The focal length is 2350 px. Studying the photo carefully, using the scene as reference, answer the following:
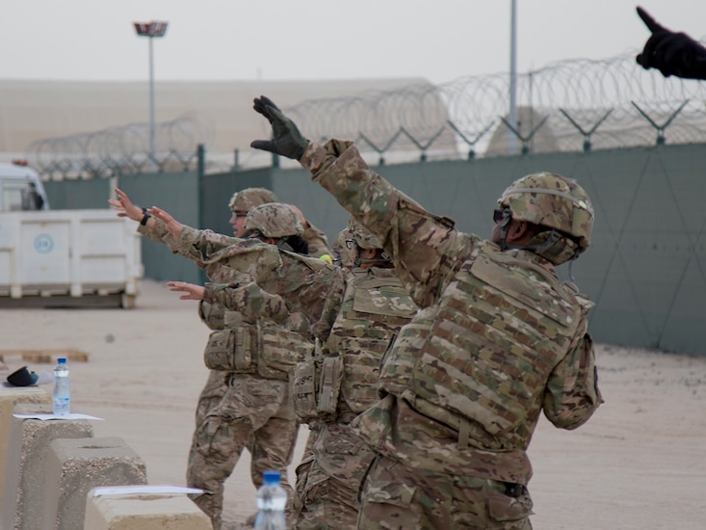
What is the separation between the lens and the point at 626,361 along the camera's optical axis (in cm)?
2417

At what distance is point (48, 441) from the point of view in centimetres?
940

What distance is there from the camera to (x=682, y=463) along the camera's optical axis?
15.6m

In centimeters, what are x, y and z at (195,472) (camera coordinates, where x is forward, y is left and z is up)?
(1168, 78, -103)

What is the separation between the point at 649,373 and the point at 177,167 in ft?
117

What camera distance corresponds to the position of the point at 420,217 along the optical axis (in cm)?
661

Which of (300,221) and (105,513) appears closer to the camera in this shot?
(105,513)

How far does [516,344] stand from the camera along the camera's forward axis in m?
6.58

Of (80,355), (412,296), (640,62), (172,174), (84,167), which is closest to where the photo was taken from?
(640,62)

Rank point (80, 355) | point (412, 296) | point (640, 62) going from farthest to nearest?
point (80, 355), point (412, 296), point (640, 62)

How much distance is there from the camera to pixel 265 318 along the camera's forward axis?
11586 millimetres

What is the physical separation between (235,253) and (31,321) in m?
23.7

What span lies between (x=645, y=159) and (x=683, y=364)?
319cm

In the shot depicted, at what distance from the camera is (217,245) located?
12.0 m

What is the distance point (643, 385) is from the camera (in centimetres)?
2152

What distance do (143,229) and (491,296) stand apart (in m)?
5.85

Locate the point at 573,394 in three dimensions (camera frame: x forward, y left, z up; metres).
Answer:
(6.81, -0.64, -0.37)

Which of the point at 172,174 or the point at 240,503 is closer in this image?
the point at 240,503

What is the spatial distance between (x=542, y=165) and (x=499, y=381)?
21.7 meters

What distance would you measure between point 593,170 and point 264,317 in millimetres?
16291

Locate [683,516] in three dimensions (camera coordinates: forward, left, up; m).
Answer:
(12.96, -1.82, -1.38)

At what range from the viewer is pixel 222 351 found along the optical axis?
11.9m

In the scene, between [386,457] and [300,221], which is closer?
[386,457]
